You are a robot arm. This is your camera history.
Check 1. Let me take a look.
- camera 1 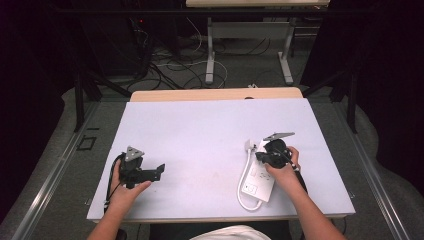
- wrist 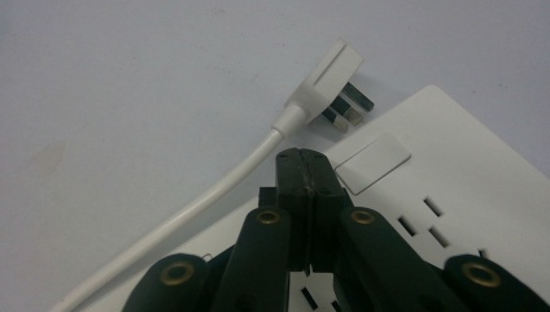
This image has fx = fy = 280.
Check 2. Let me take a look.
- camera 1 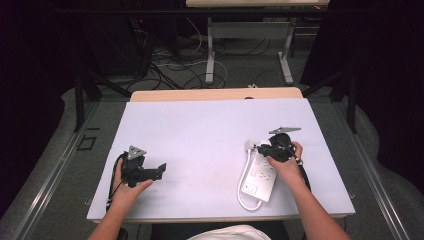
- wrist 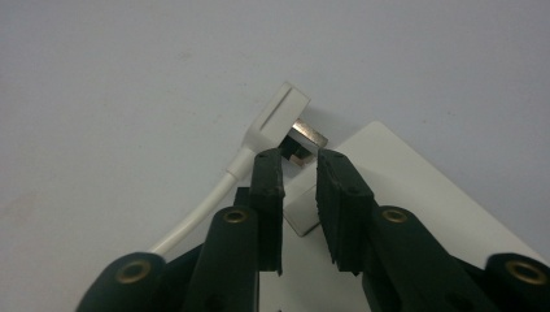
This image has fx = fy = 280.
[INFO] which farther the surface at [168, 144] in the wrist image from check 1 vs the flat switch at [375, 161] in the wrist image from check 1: The surface at [168, 144] in the wrist image from check 1.
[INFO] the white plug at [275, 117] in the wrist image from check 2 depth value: 13.1 centimetres.
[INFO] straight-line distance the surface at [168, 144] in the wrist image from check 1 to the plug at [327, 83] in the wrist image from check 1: 9.5 centimetres.
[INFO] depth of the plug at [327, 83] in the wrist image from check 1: 12.4 centimetres.
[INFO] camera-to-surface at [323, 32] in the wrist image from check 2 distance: 20.1 centimetres.
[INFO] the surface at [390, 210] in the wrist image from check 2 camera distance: 7.1 centimetres.
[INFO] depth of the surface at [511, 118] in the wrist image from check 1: 14.2 centimetres.
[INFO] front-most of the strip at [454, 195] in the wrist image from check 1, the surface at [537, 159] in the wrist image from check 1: The strip at [454, 195] in the wrist image from check 1.
